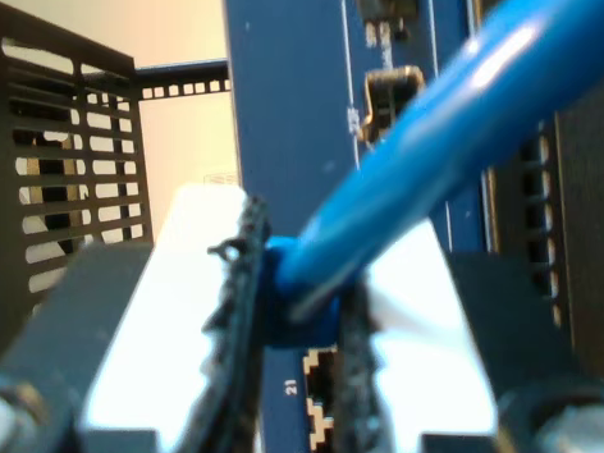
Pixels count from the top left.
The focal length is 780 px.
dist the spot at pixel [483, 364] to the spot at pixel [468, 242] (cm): 8.3
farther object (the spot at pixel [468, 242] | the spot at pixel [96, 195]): spot at pixel [96, 195]
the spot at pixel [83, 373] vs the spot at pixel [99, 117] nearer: spot at pixel [83, 373]
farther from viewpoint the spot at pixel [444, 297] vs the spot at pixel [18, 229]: spot at pixel [18, 229]
